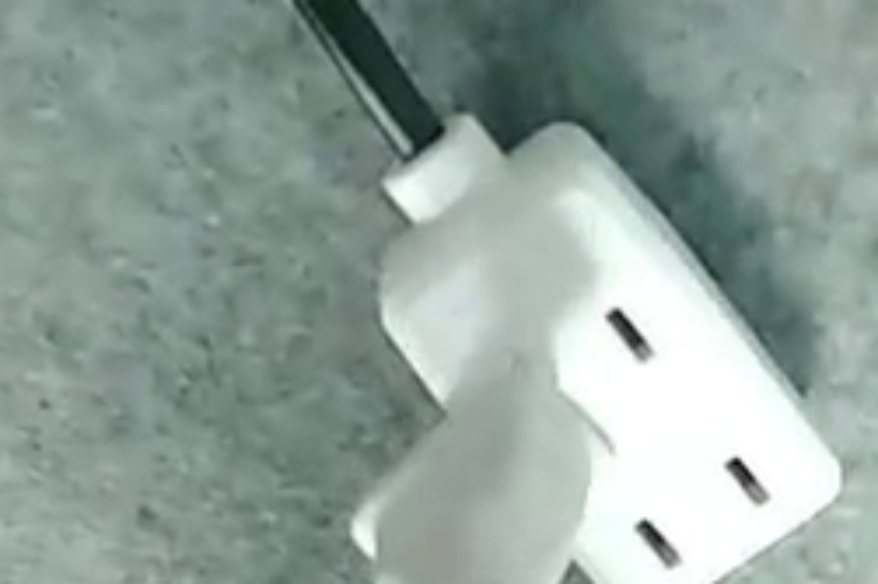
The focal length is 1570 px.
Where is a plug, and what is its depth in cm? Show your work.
Location: (529, 260)
Edge pixels: (420, 158), (757, 550)
Apparent span = sqrt((757 - 420)**2 + (550 - 158)**2) = 517 px
Actual span ~ 5.6 cm
Distance = focal length * actual span / apparent span = 1570 * 5.6 / 517 = 17.0 cm
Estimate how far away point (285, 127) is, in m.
0.172
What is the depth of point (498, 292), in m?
0.158
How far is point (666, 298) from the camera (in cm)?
15.8
